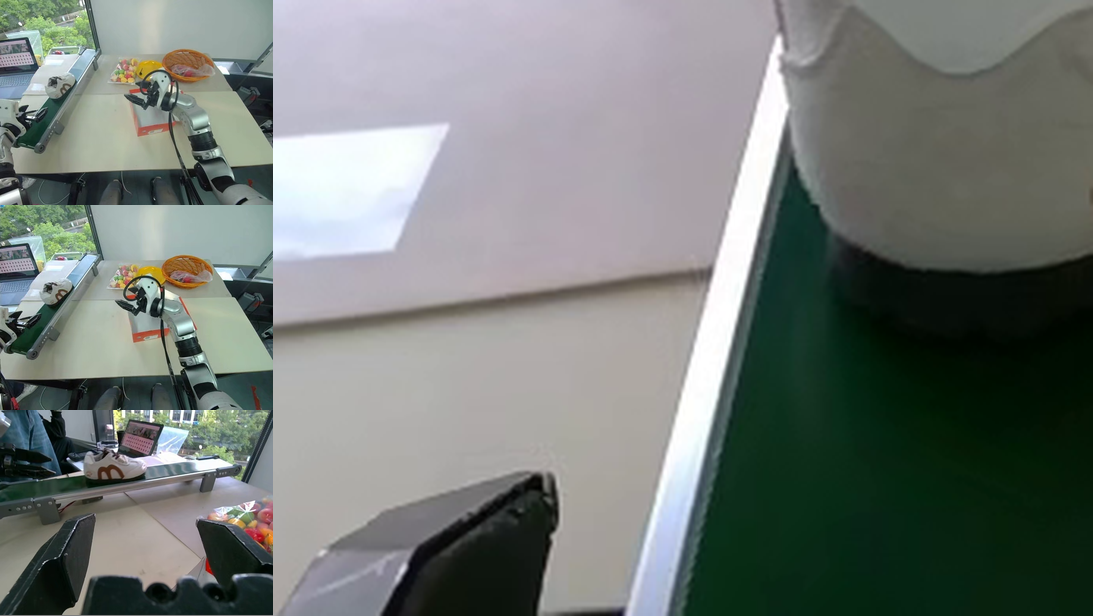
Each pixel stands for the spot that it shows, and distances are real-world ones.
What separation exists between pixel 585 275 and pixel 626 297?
0.01 meters

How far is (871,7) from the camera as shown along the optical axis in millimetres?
159

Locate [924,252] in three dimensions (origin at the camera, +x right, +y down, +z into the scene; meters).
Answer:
(0.033, -0.008, 0.169)

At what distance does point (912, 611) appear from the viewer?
141 mm

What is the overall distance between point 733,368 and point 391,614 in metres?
0.11

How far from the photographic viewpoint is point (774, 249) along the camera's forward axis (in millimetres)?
195

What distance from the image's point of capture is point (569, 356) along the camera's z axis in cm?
27.2

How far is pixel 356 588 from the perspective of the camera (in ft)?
0.25

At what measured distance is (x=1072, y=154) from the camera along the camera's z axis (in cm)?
16.5

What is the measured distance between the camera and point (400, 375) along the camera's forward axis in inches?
10.87

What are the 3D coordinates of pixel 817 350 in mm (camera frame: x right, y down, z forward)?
(19, 6, 176)

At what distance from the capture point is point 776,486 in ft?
0.53

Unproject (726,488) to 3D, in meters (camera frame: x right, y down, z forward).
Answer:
(0.006, 0.024, 0.162)

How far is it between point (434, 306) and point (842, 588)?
16.4 centimetres

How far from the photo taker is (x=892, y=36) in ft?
0.52
